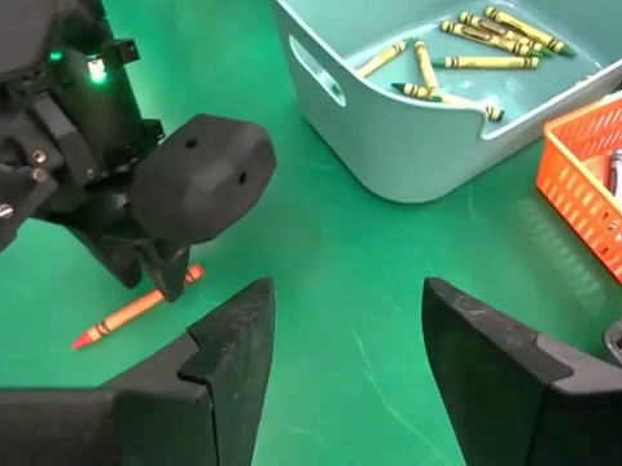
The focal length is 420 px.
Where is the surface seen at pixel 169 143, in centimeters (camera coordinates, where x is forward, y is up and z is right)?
(18.9, 4.0, -6.3)

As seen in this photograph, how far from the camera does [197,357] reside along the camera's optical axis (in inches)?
2.59

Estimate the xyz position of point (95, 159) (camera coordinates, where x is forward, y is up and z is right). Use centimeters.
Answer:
(19.2, 3.3, -9.8)

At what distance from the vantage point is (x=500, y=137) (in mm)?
241

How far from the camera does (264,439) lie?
0.774 ft

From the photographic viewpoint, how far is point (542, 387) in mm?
60

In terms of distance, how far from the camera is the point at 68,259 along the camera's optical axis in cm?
29.9

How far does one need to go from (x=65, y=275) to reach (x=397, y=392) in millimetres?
234

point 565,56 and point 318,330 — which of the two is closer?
point 318,330

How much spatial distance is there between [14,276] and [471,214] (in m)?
0.322

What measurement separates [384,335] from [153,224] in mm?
151

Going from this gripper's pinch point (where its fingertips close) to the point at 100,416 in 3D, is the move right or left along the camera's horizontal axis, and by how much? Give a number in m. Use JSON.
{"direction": "left", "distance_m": 0.029}

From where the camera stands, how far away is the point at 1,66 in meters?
0.126

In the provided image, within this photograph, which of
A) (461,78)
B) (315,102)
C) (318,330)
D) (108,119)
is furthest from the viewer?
(461,78)

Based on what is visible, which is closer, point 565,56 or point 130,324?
point 130,324

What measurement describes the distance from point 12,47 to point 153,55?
0.302 meters

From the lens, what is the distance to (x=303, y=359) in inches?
10.07

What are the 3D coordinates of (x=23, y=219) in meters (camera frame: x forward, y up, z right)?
(0.169, 0.005, -0.115)

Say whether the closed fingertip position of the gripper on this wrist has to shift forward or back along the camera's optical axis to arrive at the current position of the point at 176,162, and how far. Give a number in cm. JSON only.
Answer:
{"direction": "forward", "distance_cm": 6.8}

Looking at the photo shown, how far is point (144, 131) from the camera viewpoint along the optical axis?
0.215 meters

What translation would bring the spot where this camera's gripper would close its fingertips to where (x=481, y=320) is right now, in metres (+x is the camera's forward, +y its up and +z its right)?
(-0.029, 0.001, 0.020)

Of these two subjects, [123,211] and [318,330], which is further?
[318,330]

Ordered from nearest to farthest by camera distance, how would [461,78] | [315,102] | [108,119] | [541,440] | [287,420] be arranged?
[541,440] → [108,119] → [287,420] → [315,102] → [461,78]

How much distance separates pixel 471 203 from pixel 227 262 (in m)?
0.176

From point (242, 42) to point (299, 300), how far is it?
0.864 ft

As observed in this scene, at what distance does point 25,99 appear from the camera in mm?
167

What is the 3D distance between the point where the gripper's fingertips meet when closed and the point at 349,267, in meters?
0.173
